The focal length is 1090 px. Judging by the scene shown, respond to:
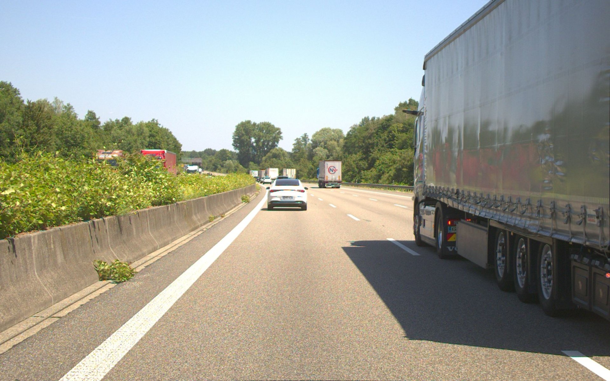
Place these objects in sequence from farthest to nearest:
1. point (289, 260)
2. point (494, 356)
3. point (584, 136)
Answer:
point (289, 260) > point (584, 136) > point (494, 356)

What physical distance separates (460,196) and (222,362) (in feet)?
32.6

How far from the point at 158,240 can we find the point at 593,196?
1320 cm

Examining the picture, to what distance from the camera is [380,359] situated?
29.7 ft

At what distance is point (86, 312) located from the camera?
470 inches

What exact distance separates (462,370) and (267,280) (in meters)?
7.46

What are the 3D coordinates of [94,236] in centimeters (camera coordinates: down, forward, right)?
(72, 1578, -302)

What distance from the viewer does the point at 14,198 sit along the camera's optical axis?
11353 mm

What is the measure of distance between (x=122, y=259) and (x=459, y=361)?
30.6 ft

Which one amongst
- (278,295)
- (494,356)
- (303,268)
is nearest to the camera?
(494,356)

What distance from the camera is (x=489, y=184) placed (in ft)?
51.1

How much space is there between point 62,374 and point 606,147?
16.0ft

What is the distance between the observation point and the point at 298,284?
597 inches

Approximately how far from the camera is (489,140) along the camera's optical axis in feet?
51.5

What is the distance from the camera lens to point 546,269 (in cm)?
1223

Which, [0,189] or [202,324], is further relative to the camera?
[202,324]

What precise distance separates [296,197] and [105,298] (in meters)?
34.5

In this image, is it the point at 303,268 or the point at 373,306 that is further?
the point at 303,268

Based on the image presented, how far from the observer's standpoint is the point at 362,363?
892 centimetres

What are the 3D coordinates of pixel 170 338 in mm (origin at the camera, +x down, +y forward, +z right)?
(1397, 10063, -1226)

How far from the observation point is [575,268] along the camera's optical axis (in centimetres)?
1087

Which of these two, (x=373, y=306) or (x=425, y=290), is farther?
(x=425, y=290)

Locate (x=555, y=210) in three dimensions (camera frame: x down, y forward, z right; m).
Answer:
(0.25, 11.38, 2.64)
